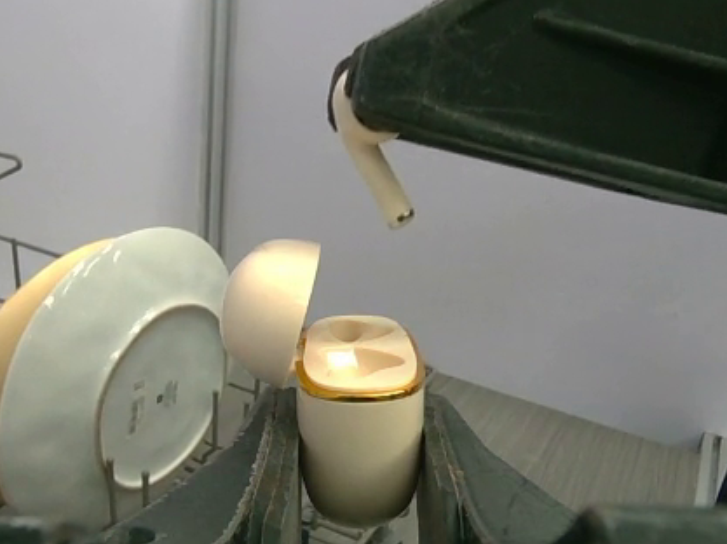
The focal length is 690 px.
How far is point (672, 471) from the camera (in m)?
0.71
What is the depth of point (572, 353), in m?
0.82
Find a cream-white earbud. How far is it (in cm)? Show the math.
Position in the image: (363, 142)
Edge pixels: (337, 83), (412, 216)
Size in the image = sqrt((412 - 337)^2 + (216 - 83)^2) = 153 px
Real size: about 2.8 cm
Distance from the camera = focal length * real size / size in the image = 690 * 2.8 / 153 = 12.6 cm
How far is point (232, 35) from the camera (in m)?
0.93
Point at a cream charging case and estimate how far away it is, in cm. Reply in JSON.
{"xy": [354, 365], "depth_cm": 11.5}
